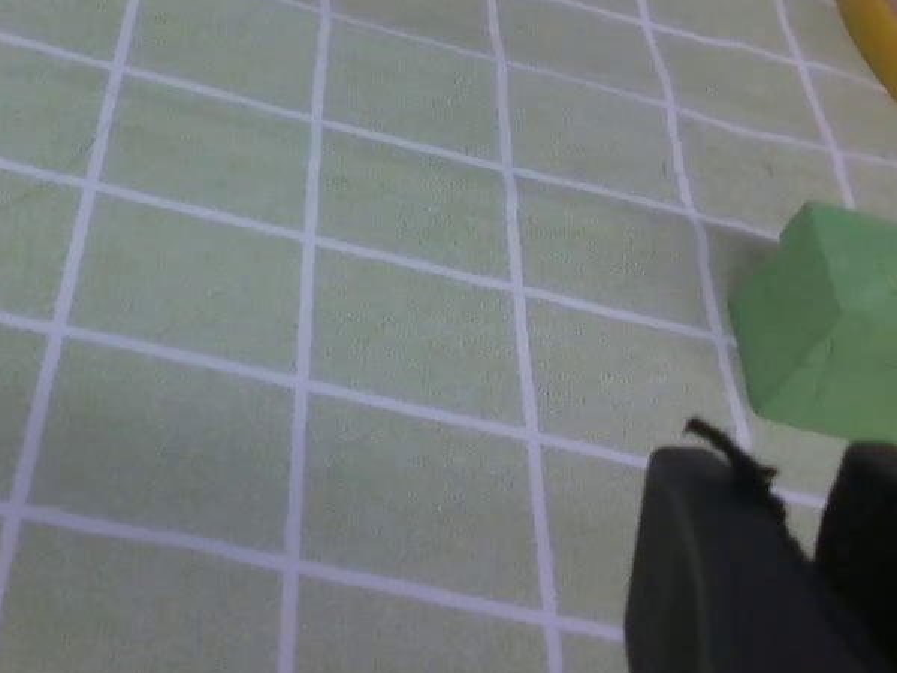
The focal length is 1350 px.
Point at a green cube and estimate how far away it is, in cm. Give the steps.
Pixel: (857, 319)
Edge pixels: (830, 436), (890, 220)
Size in pixels = √((890 - 830)² + (436 - 220)²) = 224 px
Real size ≈ 4.8 cm
Distance = focal length × real size / size in pixels = 1350 × 4.8 / 224 = 28.9 cm
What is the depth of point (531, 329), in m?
0.29
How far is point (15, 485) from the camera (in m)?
0.23
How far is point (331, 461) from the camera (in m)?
0.25
